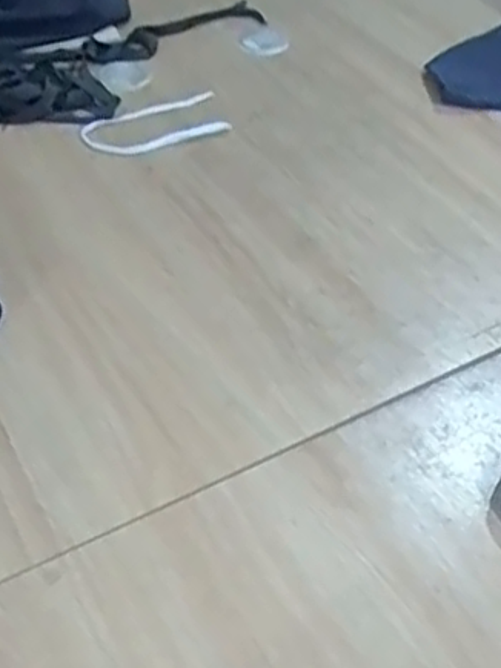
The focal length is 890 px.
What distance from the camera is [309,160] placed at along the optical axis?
3.235 ft

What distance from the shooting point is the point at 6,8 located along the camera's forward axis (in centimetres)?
109.9

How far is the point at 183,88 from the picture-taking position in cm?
107.1

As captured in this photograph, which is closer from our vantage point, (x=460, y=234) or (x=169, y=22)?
(x=460, y=234)

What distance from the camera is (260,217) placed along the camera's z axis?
91.0 cm

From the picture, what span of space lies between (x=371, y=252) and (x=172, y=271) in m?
0.19

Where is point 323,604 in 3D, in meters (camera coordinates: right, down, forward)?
(0.049, 0.183, 0.594)

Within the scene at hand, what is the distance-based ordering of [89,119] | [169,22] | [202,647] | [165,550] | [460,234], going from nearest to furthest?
1. [202,647]
2. [165,550]
3. [460,234]
4. [89,119]
5. [169,22]

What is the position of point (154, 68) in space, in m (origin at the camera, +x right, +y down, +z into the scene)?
(-0.115, -0.322, 1.102)

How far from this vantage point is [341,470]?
682mm

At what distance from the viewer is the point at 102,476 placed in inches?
26.55

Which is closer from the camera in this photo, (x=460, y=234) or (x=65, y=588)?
(x=65, y=588)

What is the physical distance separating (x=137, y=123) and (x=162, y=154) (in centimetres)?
5.6

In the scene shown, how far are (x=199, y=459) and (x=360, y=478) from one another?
0.12 metres

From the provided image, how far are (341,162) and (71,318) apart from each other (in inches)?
14.43

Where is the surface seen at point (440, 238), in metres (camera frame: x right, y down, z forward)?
(0.190, -0.095, 0.883)

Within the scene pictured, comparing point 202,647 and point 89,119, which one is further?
point 89,119

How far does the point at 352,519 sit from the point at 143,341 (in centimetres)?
24.5

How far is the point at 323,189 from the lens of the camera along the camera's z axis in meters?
0.94

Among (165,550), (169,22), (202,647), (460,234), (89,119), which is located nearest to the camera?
(202,647)

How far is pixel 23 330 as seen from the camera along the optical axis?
77.6cm

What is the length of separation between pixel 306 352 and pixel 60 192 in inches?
12.78

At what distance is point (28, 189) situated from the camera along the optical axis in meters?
0.92
